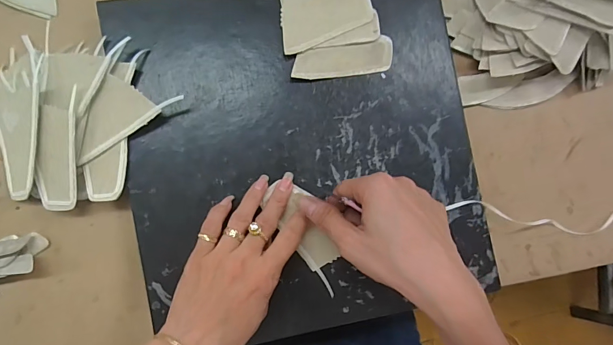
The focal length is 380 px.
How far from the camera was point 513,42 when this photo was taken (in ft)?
1.200

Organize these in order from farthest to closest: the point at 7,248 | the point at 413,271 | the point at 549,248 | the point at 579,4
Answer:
the point at 549,248 → the point at 579,4 → the point at 7,248 → the point at 413,271

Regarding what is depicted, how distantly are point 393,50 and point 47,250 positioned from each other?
35.1 cm

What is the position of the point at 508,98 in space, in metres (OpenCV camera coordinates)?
(0.199, -0.073, 0.390)

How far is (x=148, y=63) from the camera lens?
1.036ft

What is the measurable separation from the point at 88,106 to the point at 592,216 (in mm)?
484

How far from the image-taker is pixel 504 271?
0.383 m

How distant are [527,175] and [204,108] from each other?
32.5 cm

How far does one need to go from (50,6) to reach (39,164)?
140 mm

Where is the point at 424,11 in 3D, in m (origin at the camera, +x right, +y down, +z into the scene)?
(0.109, -0.150, 0.361)

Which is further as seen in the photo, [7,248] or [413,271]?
[7,248]

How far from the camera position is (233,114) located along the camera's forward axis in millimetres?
325

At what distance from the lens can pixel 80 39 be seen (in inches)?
12.84

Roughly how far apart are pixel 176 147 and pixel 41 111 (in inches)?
4.32

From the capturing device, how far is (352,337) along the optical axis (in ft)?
1.496

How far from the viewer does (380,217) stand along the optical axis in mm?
258

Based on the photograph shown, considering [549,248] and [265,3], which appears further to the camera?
[549,248]

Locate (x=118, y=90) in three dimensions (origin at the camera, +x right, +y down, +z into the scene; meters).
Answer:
(-0.155, -0.067, 0.301)

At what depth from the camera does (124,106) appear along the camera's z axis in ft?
0.984

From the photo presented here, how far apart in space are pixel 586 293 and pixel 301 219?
122.5 cm

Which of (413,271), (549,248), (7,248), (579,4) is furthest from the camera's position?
(549,248)

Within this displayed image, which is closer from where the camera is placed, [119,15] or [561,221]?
[119,15]

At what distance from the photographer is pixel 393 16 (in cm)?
35.3
